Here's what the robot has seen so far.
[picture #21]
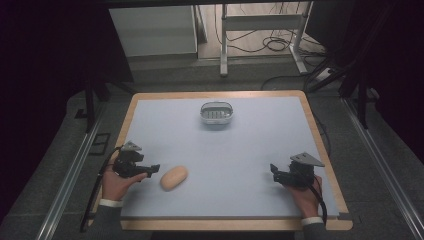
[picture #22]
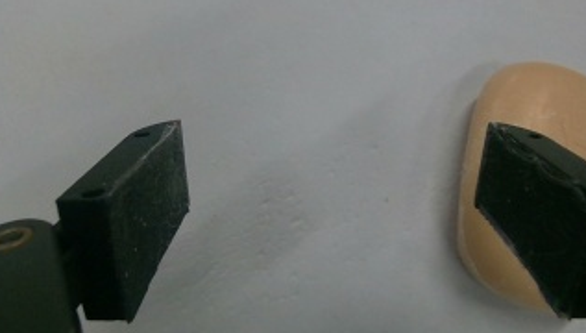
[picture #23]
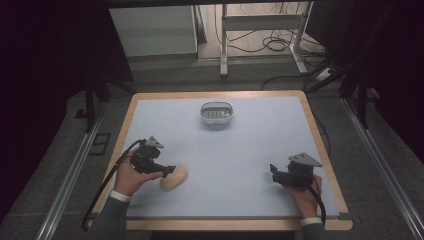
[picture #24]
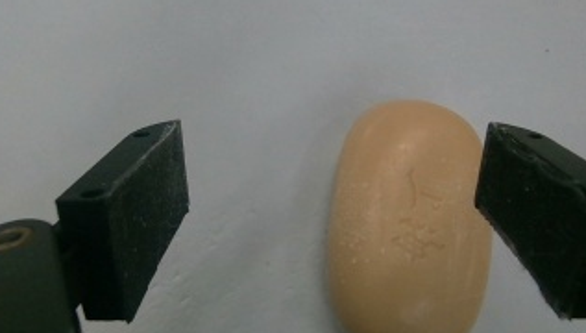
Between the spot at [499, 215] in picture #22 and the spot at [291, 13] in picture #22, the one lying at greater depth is the spot at [291, 13] in picture #22.
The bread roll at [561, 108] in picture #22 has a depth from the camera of 137 millimetres.
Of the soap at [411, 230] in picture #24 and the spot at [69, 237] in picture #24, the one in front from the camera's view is the spot at [69, 237] in picture #24.
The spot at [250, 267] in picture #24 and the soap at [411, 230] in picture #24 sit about 63 millimetres from each other.
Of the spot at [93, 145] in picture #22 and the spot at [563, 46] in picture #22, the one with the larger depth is the spot at [563, 46] in picture #22.
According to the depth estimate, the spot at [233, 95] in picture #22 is 154 millimetres from the camera.
